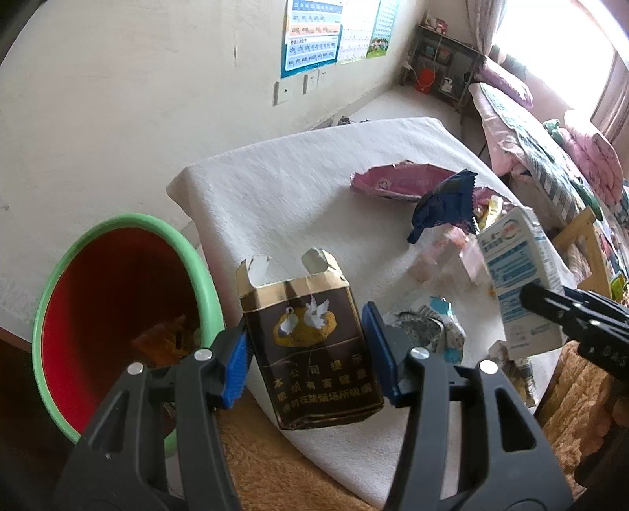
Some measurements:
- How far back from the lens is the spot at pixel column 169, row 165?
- About 46.8 cm
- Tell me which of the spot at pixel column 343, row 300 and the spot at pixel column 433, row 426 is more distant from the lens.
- The spot at pixel column 343, row 300
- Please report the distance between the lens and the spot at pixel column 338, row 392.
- About 8.7 cm
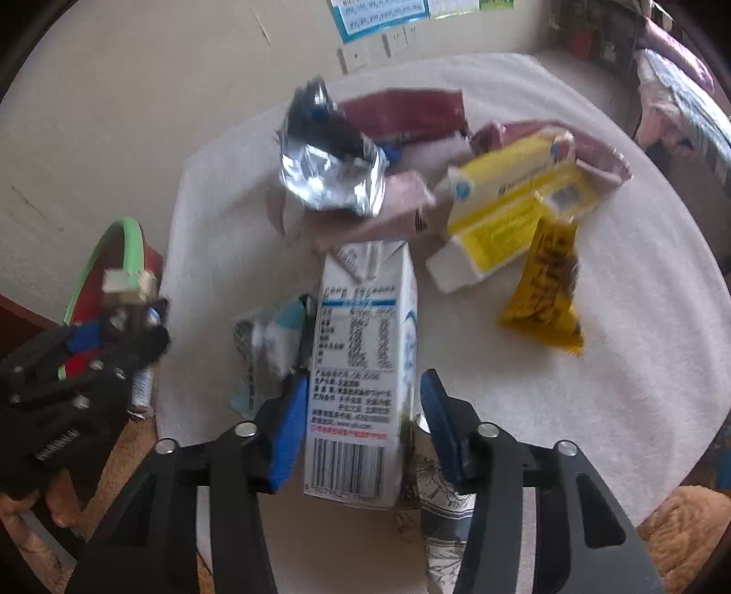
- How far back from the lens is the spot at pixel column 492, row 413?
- About 13.2 cm
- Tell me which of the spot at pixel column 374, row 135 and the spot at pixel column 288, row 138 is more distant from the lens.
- The spot at pixel column 374, row 135
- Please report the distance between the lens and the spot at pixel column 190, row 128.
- About 40.6 cm
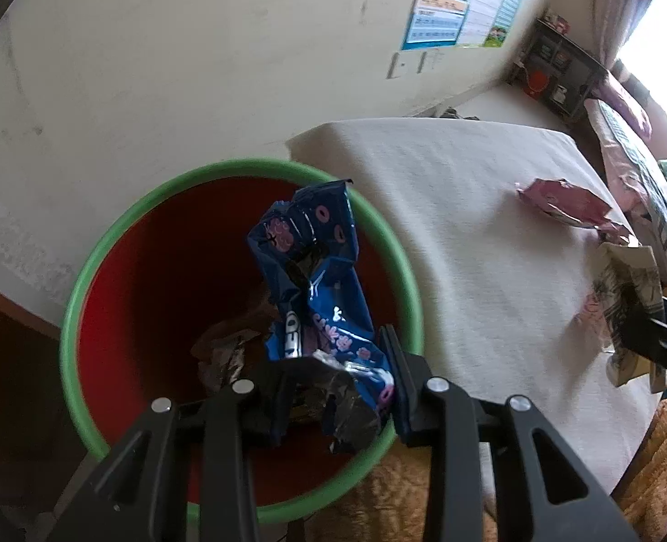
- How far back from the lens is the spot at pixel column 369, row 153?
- About 25.1 cm
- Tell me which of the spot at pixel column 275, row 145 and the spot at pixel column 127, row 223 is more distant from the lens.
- The spot at pixel column 275, row 145
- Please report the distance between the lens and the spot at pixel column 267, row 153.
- About 53.4 cm
